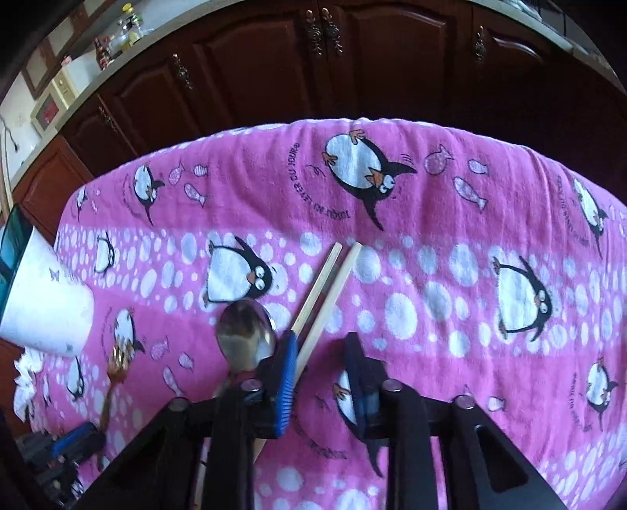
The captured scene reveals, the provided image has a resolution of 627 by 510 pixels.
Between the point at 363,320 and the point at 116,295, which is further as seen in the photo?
the point at 116,295

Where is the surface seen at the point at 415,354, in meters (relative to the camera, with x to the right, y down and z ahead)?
(0.052, 0.040, 0.116)

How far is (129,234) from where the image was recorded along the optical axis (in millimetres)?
188

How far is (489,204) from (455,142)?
0.04 meters

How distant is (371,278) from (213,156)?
14.0cm

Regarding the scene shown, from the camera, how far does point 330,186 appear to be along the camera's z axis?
0.14m

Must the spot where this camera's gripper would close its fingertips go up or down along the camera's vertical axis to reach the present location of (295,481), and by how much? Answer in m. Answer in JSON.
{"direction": "down", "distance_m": 0.070}

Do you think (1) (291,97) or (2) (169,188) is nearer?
(2) (169,188)

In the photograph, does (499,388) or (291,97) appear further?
(291,97)

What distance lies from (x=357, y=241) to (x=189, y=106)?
80.0 cm

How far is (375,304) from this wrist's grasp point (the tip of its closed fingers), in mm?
39

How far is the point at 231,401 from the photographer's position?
0.07 m

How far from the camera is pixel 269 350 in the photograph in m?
0.12

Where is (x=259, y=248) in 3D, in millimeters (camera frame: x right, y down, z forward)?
(-37, -20, 154)

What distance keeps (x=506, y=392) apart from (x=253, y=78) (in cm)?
79.9

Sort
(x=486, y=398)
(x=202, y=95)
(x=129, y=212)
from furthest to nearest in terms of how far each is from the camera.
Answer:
(x=202, y=95) > (x=129, y=212) > (x=486, y=398)

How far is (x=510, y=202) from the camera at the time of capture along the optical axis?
0.356 ft

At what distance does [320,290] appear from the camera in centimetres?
13.5

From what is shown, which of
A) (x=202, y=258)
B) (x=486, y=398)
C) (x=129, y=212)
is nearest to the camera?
(x=486, y=398)

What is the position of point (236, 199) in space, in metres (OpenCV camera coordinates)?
(-0.054, -0.054, 0.154)

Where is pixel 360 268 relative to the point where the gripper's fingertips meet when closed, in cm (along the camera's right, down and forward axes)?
(2.5, -4.3, 0.9)

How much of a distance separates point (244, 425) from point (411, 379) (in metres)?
0.09

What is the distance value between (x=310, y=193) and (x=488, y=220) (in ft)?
0.36

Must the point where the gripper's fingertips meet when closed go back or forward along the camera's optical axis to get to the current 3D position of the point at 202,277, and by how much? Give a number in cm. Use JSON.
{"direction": "forward", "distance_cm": 2.9}

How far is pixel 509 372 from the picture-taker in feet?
0.32

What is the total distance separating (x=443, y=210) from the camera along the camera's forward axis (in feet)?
0.40

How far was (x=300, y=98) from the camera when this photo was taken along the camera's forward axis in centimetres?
55.8
